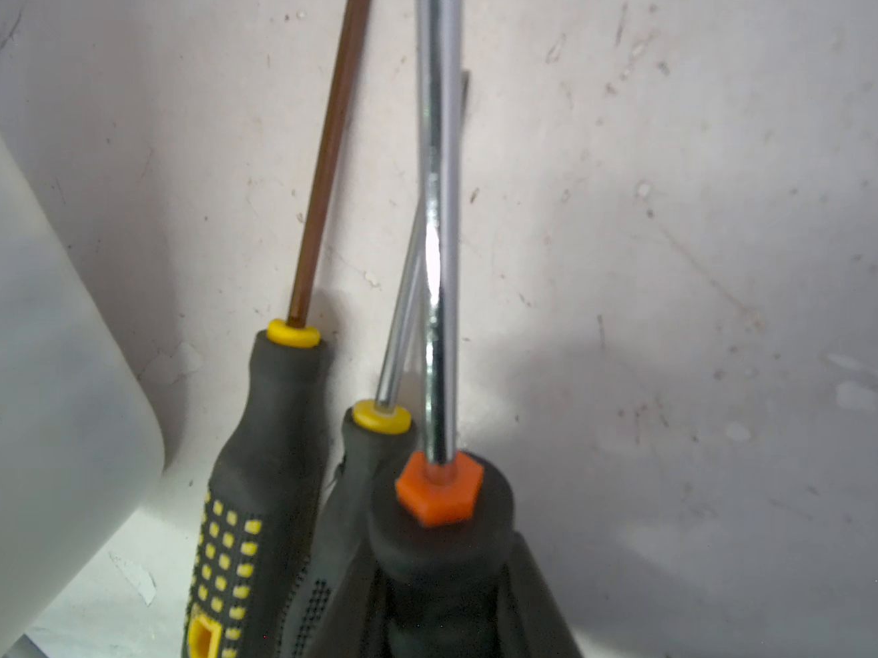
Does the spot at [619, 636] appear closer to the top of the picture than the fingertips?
No.
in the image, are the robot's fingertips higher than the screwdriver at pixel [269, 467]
No.
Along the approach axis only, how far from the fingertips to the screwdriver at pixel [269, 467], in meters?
0.02 m ahead.
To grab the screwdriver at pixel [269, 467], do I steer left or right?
Left, judging by the image.
